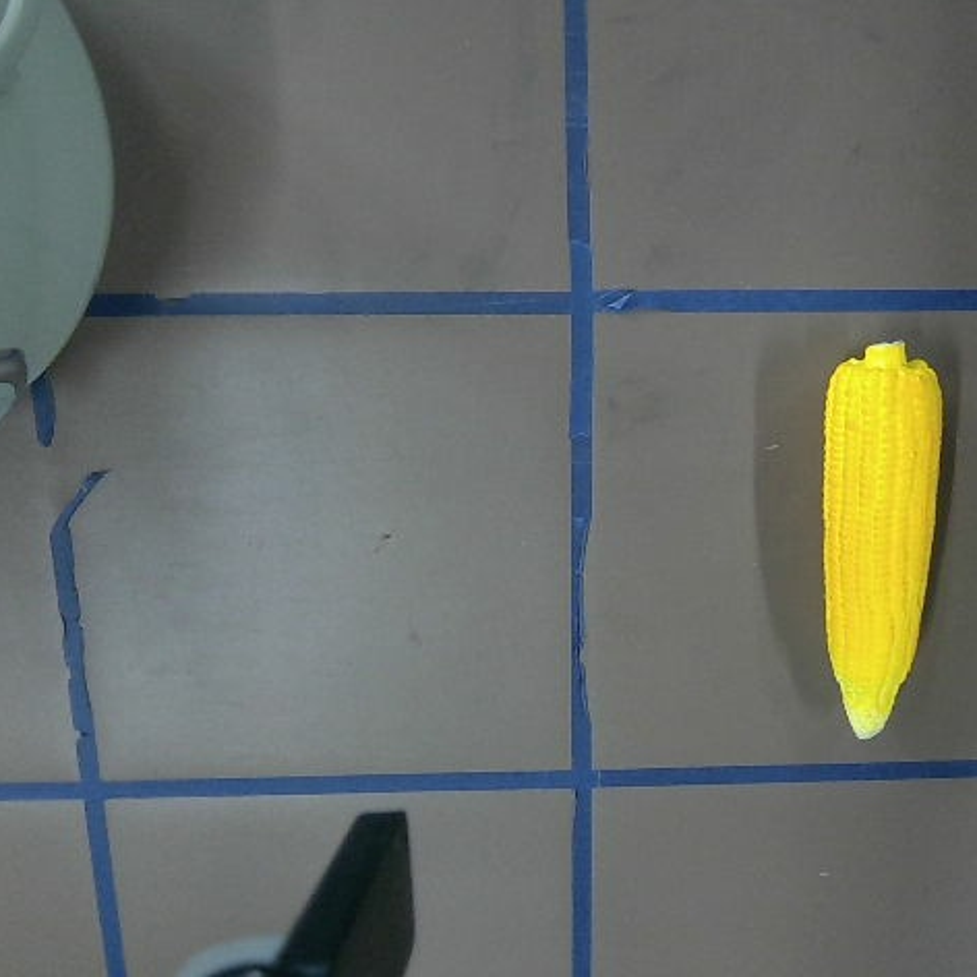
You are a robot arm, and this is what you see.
Gripper-frame vertical error to the corn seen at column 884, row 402? Answer: 2.6 in up
The corn, left or right of the fingertips, and how much? Answer: 3.8 in to the right
The corn is how far from the camera? Answer: 16.1 in
